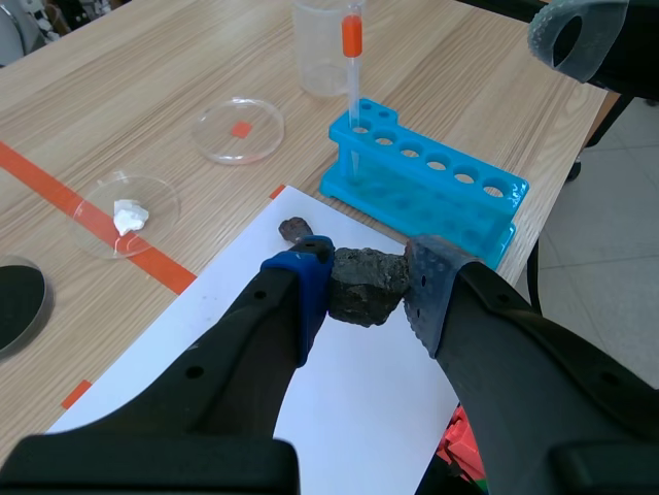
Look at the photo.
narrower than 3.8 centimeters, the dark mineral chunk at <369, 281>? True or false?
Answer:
true
